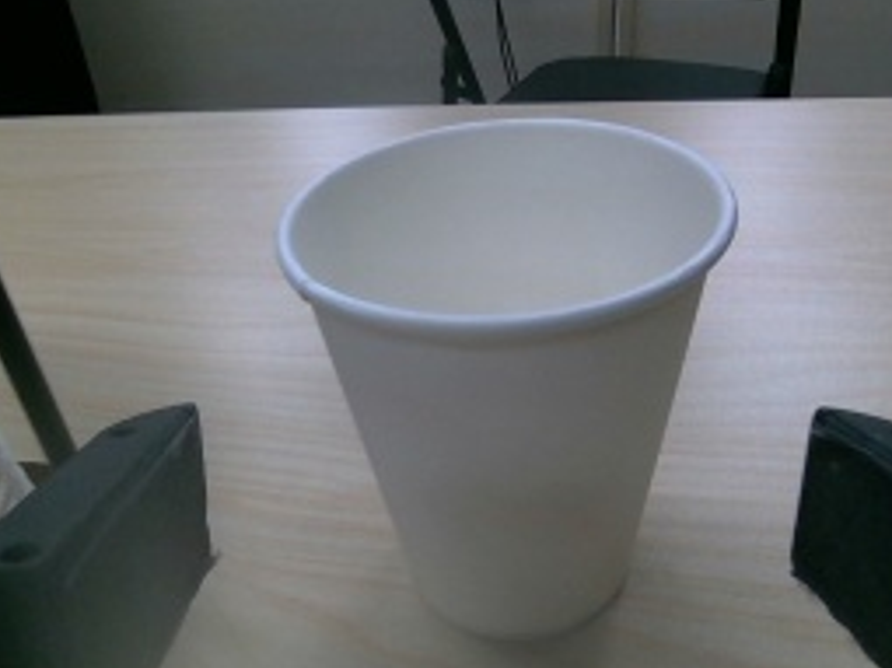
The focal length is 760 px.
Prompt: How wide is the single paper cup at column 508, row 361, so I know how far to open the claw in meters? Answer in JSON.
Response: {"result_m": 0.064}

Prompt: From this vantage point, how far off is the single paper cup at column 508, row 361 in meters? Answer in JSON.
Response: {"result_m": 0.106}

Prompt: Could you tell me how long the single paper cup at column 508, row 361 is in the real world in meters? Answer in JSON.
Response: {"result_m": 0.094}

